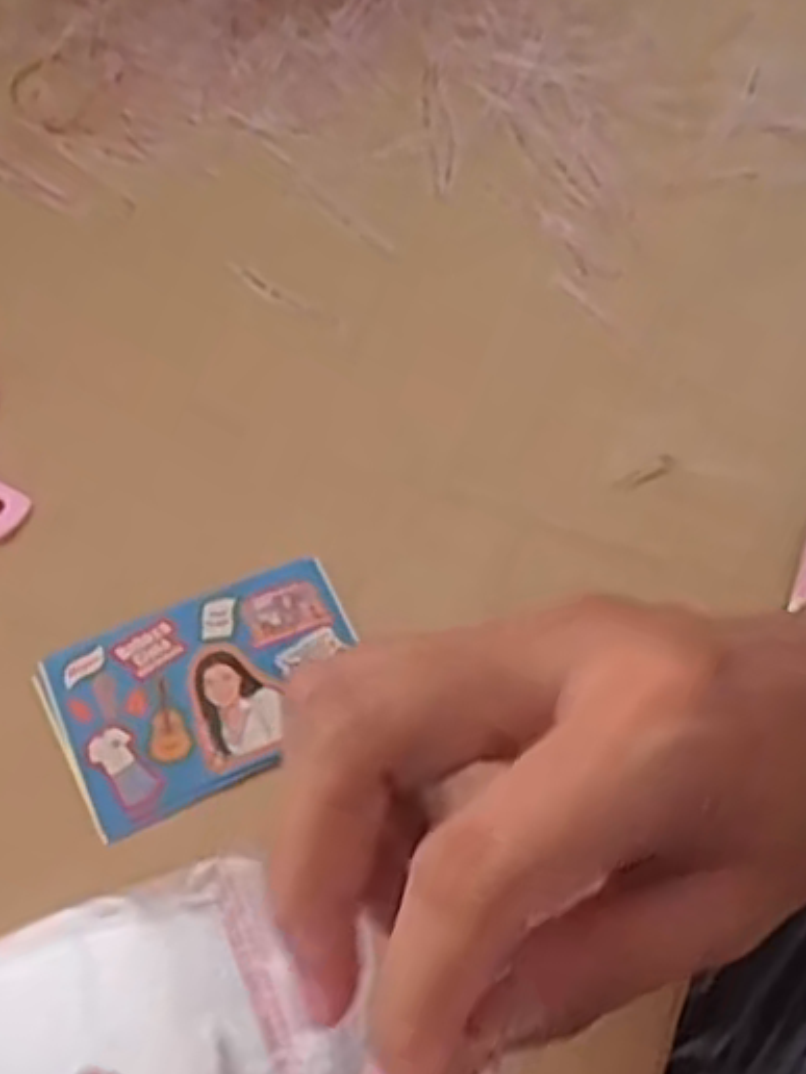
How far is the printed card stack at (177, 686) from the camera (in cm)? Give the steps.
Opposite edges: (66, 756), (355, 635)
True size ≈ 9.2 cm
Size in the image = sqrt((355 - 66)^2 + (756 - 635)^2) = 313 px
Focal length ≈ 1230 px
Depth = focal length * true size / size in the image = 1230 * 9.2 / 313 = 36.2 cm
